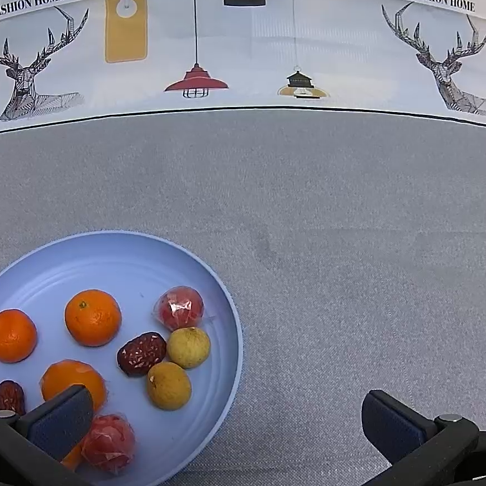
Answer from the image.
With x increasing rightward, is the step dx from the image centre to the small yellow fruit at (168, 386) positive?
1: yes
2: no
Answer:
2
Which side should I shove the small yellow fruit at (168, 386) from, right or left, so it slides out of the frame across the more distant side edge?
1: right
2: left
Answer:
2
